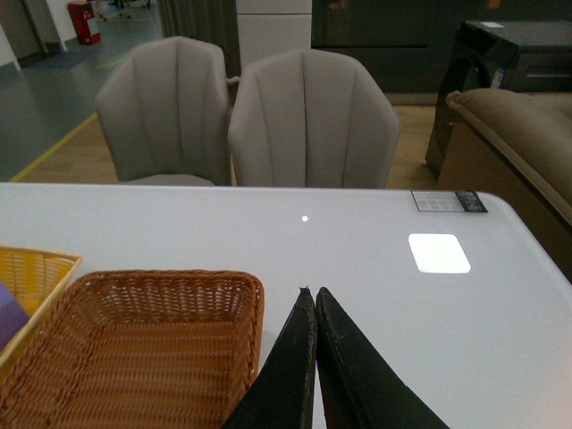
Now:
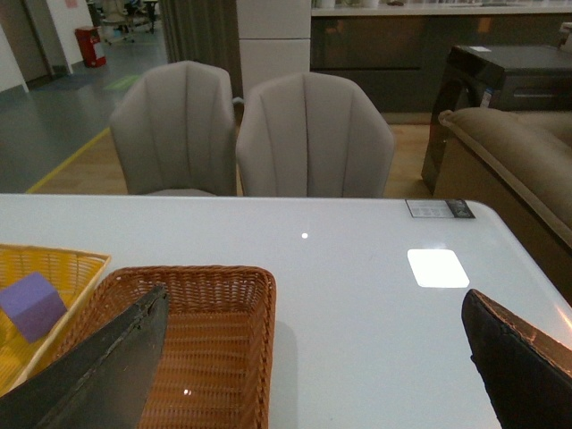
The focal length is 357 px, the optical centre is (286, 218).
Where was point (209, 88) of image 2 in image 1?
[200, 67]
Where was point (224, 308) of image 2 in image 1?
[207, 317]
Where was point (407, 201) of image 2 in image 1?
[412, 192]
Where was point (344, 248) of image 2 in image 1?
[343, 246]
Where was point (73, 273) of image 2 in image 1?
[40, 275]
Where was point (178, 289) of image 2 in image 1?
[155, 295]
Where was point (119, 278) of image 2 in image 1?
[88, 284]
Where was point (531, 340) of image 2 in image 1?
on the gripper
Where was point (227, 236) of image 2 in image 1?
[216, 230]
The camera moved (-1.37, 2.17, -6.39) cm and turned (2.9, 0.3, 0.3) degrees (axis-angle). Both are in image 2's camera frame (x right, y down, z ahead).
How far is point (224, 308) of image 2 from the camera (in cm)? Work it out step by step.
In image 1: (207, 317)
Lens distortion: small
With the camera's turn undone = (207, 317) rotated by (-2.9, -0.3, -0.3) degrees = (204, 337)
Parallax in y = 337 − 308 = 29 px
Pixels from centre = 337 − 218 = 119 px
Depth = (focal length × move down − pixels from centre × move ahead) ÷ parallax = (357 × 2.17 − 119 × (-6.39)) ÷ 29 = (774.69 − (-760.41)) ÷ 29 = 1535.1 ÷ 29 = 52.9 cm
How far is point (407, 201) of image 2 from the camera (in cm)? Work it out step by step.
In image 1: (412, 192)
Lens distortion: small
With the camera's turn undone = (412, 192) rotated by (-2.9, -0.3, -0.3) degrees = (410, 209)
Parallax in y = 209 − 201 = 8 px, too small to triangulate
Estimated depth ≈ 85.9 cm
